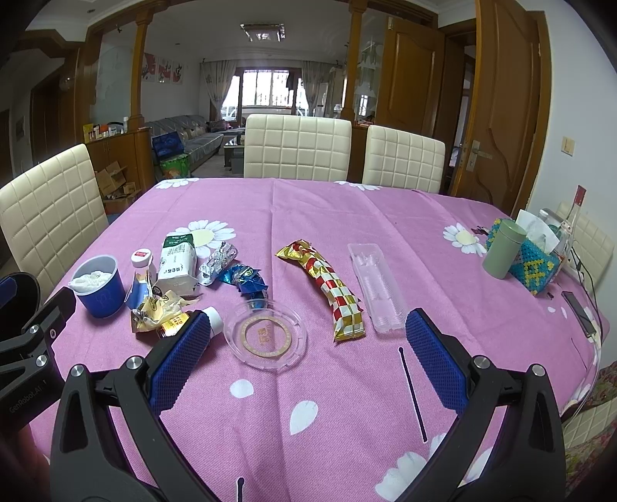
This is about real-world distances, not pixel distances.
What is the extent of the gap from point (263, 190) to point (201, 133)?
486.3 cm

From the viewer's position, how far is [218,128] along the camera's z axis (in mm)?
4849

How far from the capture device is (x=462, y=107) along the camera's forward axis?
180.9 centimetres

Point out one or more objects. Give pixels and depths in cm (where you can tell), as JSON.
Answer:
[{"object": "phone", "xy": [579, 313]}, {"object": "white milk carton", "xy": [178, 267], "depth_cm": 27.3}, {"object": "clear glass ashtray", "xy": [266, 336]}, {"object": "beaded tissue box", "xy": [536, 267]}, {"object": "blue foil wrapper", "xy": [245, 278], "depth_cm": 28.4}, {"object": "long red-gold snack bag", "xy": [328, 290], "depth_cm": 27.6}]

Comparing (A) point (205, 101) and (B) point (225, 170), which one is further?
(A) point (205, 101)

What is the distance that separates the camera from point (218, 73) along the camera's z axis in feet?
14.060

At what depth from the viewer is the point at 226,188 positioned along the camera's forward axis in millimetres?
620

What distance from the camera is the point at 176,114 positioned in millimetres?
3660

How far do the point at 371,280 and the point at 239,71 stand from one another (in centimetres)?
616.4

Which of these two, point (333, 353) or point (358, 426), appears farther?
point (333, 353)

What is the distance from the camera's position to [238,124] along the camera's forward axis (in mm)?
5134

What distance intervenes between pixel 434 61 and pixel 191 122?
4.577 meters

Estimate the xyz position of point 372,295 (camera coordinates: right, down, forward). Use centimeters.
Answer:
(8.8, 6.5, 31.2)

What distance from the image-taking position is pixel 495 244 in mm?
376

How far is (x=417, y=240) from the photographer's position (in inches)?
18.49

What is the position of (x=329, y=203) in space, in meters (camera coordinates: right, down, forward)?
(0.053, -0.110, 0.583)

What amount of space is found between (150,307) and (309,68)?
6.027 meters

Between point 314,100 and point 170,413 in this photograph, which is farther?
point 314,100
